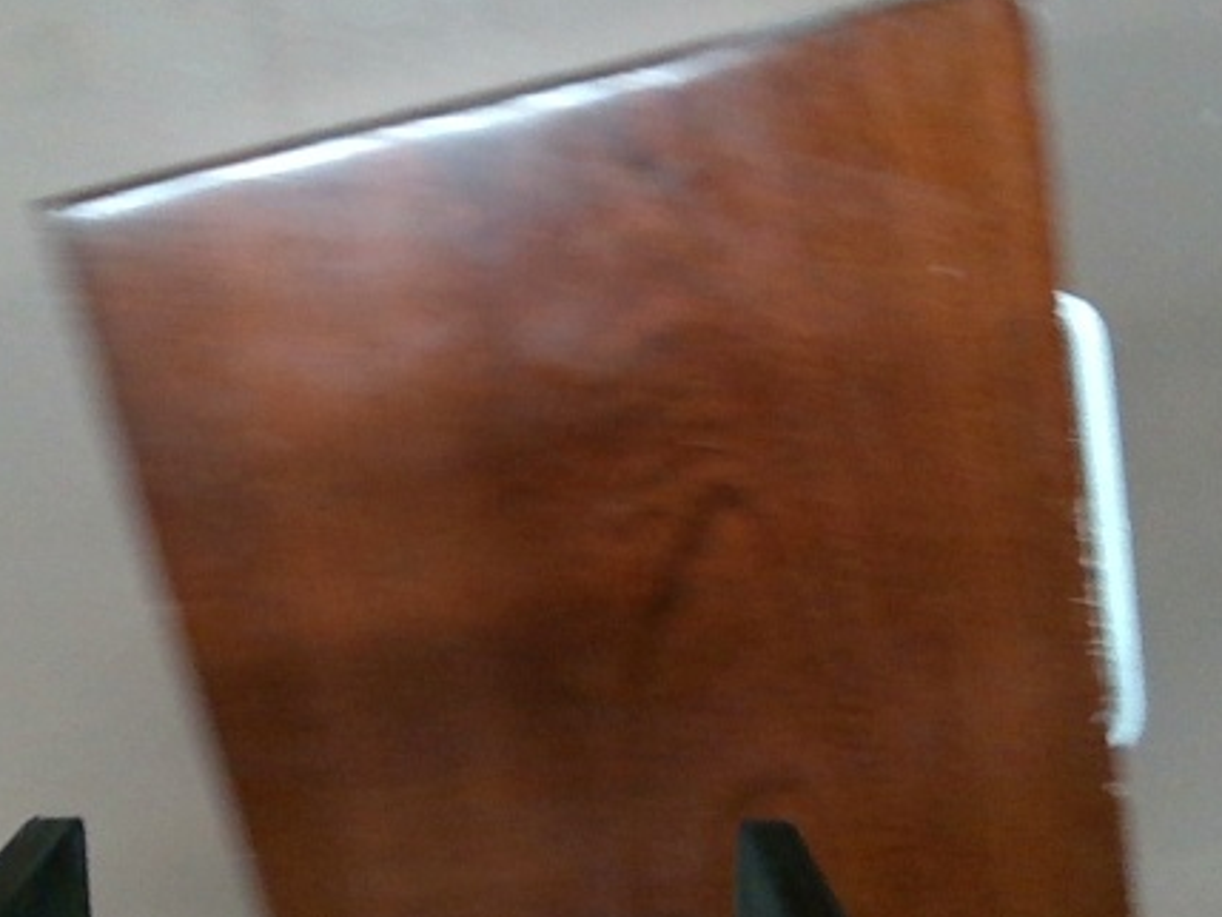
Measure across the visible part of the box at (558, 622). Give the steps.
Physical span ≈ 24.7 cm
Opposite edges: (204, 705), (1078, 502)
Apparent span = √((1078 − 204)² + (705 − 502)²) = 897 px
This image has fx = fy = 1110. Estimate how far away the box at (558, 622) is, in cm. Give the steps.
Distance = focal length × physical span ÷ apparent span = 1110 × 24.7 ÷ 897 = 30.6 cm
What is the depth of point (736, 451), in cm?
29.5
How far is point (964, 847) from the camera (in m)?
0.322
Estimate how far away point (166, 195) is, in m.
0.280
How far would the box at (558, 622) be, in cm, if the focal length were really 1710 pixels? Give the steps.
Distance = focal length × physical span ÷ apparent span = 1710 × 24.7 ÷ 897 = 47.1 cm
